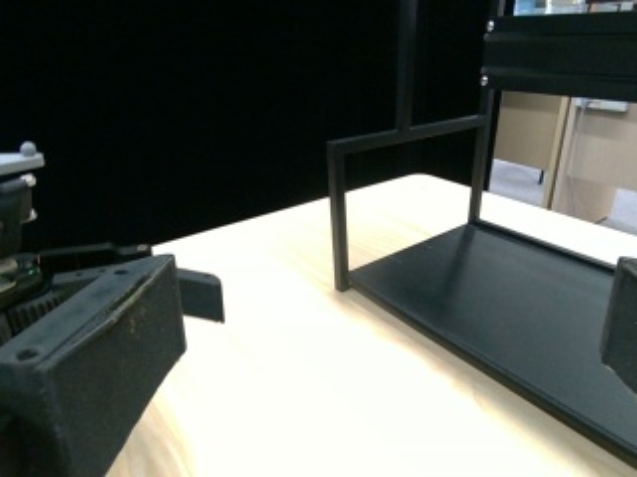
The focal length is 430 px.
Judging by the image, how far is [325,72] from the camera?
1514 mm

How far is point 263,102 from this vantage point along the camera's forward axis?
4.662 feet

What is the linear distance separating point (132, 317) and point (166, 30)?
1301 mm

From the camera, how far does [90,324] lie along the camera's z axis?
0.068m

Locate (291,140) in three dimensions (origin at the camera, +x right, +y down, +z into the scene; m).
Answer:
(-0.091, -0.345, 1.531)

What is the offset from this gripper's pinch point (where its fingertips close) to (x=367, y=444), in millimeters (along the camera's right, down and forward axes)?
(12, 115, 142)

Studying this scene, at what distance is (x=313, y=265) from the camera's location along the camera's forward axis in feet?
1.450

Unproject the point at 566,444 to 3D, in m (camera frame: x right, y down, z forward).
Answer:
(0.146, 0.122, 0.244)

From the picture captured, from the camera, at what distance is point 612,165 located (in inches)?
56.43

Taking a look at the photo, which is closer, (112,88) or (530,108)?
(112,88)

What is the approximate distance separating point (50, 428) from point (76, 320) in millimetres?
15

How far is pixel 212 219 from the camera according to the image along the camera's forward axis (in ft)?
4.798

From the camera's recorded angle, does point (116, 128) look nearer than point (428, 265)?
No

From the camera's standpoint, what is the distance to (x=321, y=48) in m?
1.471

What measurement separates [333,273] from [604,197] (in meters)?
1.964

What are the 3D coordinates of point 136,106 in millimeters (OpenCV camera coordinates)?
(-490, -358, 1205)

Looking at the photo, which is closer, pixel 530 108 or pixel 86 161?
pixel 86 161

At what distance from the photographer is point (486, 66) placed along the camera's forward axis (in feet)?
1.336

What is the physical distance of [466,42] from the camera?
1342 millimetres

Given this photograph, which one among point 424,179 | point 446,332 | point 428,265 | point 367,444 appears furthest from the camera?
point 424,179

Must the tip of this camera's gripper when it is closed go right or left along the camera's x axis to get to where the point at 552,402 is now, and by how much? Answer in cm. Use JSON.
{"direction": "right", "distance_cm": 12.9}

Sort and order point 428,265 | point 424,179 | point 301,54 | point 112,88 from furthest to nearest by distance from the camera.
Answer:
point 301,54
point 112,88
point 424,179
point 428,265

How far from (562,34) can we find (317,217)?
0.321 meters

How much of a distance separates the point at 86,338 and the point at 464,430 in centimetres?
24.9

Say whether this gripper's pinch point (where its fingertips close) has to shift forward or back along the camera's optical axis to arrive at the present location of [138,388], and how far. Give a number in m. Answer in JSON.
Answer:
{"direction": "back", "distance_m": 0.032}

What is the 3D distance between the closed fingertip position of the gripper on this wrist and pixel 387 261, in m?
0.307

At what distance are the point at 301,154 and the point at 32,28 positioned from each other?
32.44 inches
